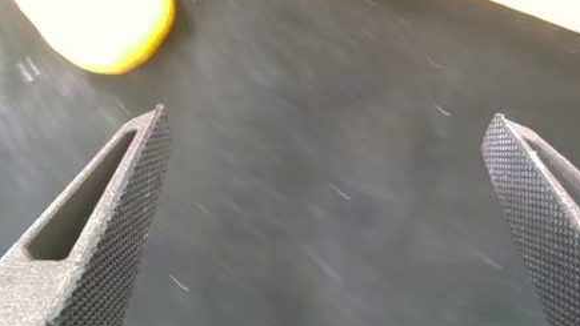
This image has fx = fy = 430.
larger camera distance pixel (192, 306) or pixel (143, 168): Pixel (192, 306)
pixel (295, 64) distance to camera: 253 millimeters
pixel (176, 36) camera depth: 255 millimeters
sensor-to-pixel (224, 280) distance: 249 millimeters
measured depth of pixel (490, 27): 251 millimeters
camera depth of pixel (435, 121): 250 millimeters
